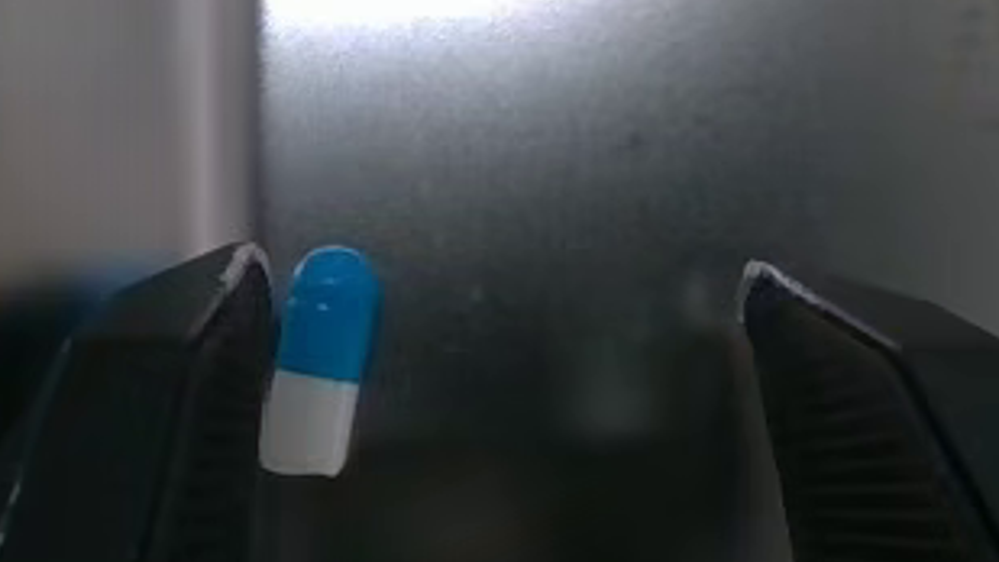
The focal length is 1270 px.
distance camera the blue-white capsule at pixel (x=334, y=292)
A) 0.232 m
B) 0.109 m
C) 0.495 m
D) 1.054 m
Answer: B) 0.109 m
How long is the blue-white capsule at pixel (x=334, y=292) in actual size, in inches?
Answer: 0.8 in.
